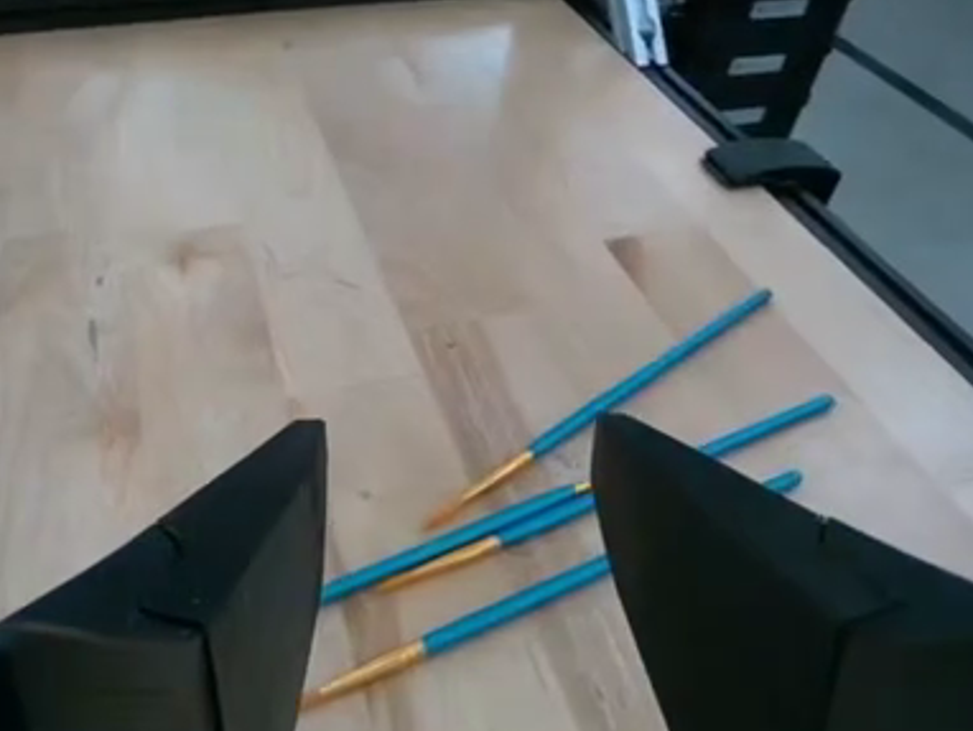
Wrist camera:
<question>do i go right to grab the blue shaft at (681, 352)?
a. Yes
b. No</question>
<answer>a. Yes</answer>
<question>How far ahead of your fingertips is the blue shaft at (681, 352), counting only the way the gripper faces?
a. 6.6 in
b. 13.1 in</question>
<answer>a. 6.6 in</answer>
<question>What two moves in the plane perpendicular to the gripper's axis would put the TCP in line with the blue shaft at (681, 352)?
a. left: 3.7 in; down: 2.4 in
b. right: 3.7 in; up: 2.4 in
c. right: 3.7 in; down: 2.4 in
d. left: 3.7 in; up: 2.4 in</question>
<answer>c. right: 3.7 in; down: 2.4 in</answer>
